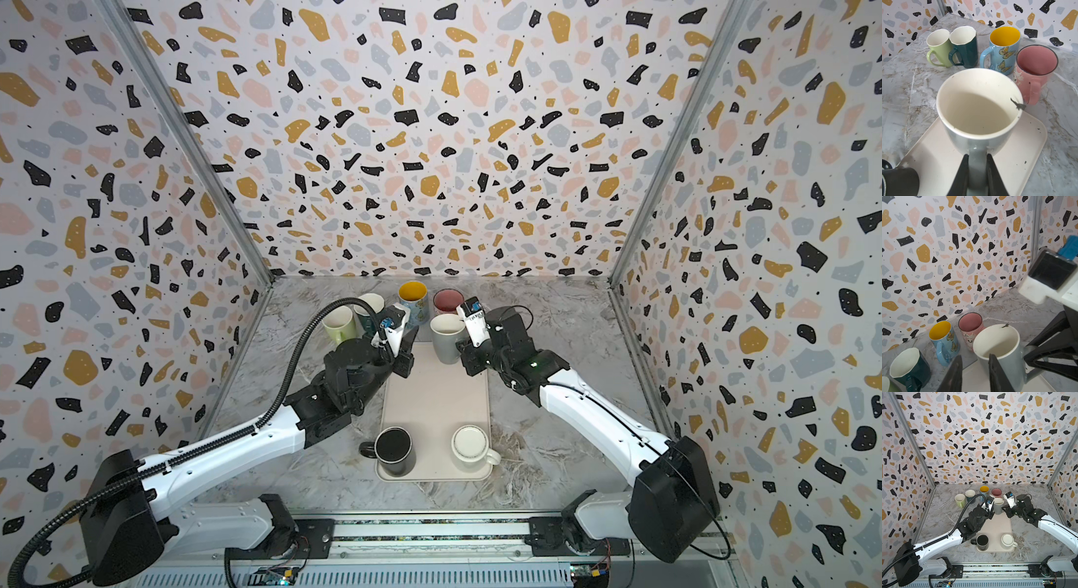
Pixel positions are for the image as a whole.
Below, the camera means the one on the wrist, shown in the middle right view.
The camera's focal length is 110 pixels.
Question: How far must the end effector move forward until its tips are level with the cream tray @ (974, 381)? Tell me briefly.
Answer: 13.9 cm ahead.

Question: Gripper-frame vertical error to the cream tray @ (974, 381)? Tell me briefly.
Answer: Around 28.2 cm down, I think.

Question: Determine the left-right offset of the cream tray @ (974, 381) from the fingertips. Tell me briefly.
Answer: 0.3 cm left.

